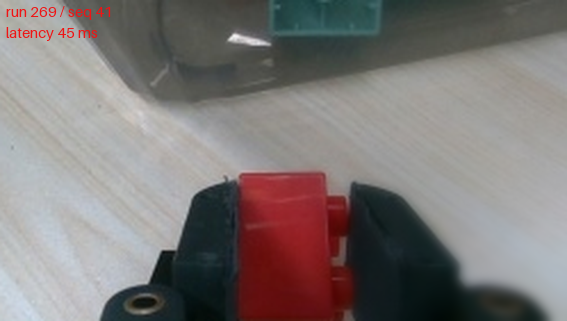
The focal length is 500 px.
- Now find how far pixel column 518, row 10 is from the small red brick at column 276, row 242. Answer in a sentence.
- As the crow flies, the small red brick at column 276, row 242 to pixel column 518, row 10 is 10.9 centimetres.
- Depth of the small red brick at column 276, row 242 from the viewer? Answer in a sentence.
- The small red brick at column 276, row 242 appears at a camera distance of 8.9 centimetres.
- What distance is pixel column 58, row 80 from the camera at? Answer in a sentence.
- Along the camera's viewing axis, pixel column 58, row 80 is 16.3 centimetres out.
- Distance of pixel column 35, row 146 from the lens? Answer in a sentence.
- The estimated depth of pixel column 35, row 146 from the camera is 15.2 centimetres.
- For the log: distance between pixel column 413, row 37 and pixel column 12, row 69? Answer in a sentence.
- The segment joining pixel column 413, row 37 and pixel column 12, row 69 has a length of 13.2 centimetres.
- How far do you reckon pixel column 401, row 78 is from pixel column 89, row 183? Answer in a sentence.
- A string stretched from pixel column 401, row 78 to pixel column 89, row 183 would measure 10.0 centimetres.
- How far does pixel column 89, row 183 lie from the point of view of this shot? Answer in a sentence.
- Along the camera's viewing axis, pixel column 89, row 183 is 14.5 centimetres out.
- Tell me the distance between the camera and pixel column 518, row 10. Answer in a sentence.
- As far as I can tell, pixel column 518, row 10 is 15.0 centimetres from the camera.
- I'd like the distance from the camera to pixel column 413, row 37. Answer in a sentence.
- The depth of pixel column 413, row 37 is 15.1 centimetres.
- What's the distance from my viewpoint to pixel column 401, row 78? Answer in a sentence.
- The distance from the camera to pixel column 401, row 78 is 15.6 centimetres.
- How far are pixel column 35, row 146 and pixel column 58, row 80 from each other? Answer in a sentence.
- The 3D distance between pixel column 35, row 146 and pixel column 58, row 80 comes to 2.5 centimetres.
